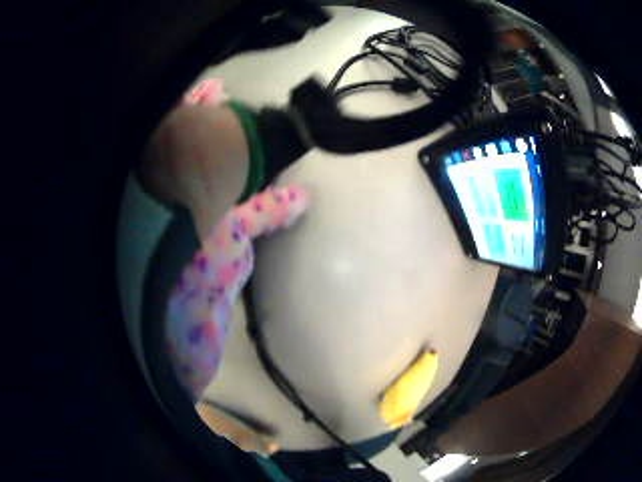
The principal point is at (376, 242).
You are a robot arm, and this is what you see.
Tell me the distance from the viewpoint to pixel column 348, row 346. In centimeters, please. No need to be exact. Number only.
11
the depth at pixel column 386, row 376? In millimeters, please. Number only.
132
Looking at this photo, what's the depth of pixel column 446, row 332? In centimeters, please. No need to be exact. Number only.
16
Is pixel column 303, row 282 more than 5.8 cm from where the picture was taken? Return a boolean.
True
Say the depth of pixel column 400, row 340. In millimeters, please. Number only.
131
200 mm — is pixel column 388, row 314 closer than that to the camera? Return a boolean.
True
